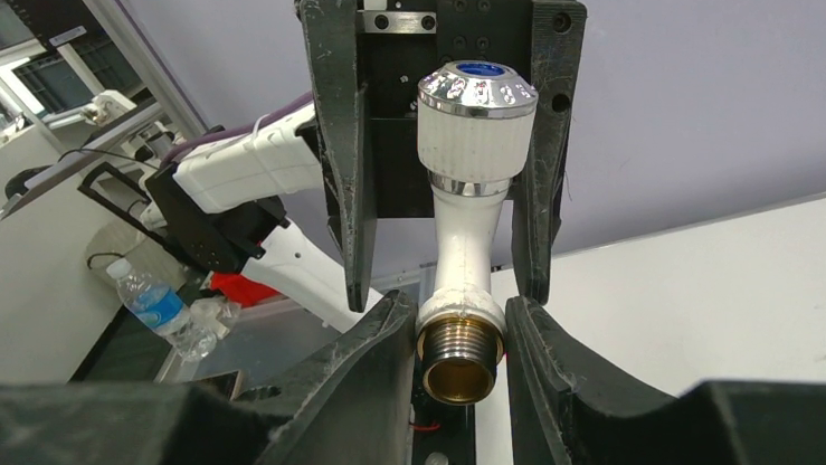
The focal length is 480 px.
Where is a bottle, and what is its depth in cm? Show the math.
Location: (149, 299)
Edge pixels: (114, 262), (206, 355)
Span in pixels = sqrt((206 - 114)^2 + (355 - 262)^2) = 131 px
Physical span: about 22.7 cm
Distance = focal length * physical span / span in pixels = 480 * 22.7 / 131 = 83.2 cm
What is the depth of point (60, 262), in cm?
229.5
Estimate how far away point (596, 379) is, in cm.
7.8
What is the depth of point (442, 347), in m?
0.135
